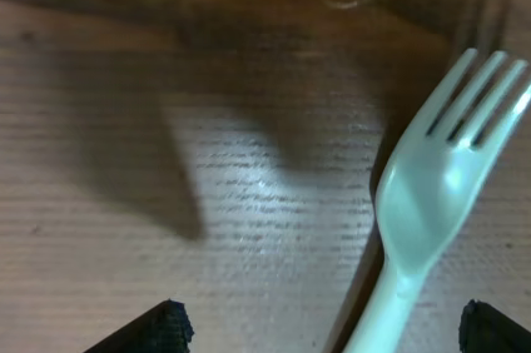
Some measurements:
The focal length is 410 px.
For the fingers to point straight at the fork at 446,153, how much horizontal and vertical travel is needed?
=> The offset is 1.2 inches to the right and 1.4 inches up.
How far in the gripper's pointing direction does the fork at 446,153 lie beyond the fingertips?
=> Approx. 0.8 inches.
